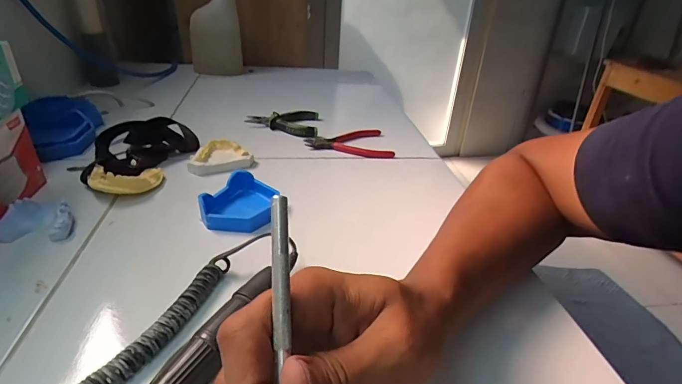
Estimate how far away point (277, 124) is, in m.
0.610
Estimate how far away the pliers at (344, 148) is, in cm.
57.3
